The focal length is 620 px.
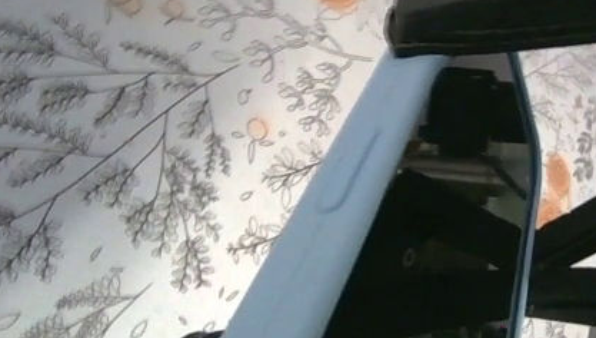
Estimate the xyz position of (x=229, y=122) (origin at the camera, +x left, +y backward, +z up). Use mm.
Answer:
(25, -247, 18)

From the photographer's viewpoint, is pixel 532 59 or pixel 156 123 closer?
pixel 156 123

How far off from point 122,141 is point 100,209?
0.080ft

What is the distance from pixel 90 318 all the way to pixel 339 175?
144 mm

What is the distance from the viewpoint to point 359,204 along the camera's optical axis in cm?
8.1

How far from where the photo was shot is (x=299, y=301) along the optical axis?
70 millimetres

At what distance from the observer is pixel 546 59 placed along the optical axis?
41.0 centimetres

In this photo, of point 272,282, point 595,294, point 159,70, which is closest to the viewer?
point 272,282

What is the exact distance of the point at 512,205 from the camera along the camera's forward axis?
5.70 inches

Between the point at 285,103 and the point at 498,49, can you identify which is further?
the point at 285,103

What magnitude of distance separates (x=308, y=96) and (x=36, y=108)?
0.350 ft

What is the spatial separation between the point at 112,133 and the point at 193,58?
0.146ft

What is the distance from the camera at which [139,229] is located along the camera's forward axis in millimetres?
218

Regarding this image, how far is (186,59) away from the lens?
243mm

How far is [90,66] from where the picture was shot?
0.725ft

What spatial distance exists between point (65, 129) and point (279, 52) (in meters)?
0.09

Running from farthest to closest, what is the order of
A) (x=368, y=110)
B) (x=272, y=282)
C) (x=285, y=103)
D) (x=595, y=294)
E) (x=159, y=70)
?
(x=285, y=103)
(x=159, y=70)
(x=595, y=294)
(x=368, y=110)
(x=272, y=282)

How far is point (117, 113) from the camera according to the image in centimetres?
22.3

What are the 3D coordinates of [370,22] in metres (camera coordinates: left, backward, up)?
(-0.037, -0.309, 0.074)

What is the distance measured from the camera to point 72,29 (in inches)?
8.67

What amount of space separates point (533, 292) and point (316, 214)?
0.297ft

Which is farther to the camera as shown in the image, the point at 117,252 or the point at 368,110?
the point at 117,252

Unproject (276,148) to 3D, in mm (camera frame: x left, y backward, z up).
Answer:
(8, -258, 9)
